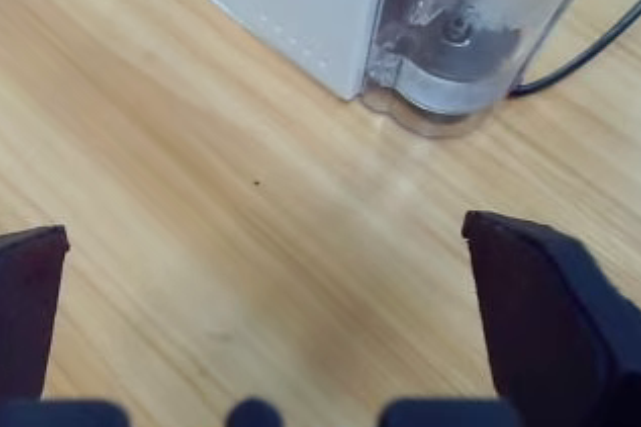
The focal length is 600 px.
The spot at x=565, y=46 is 0 millimetres above the table.
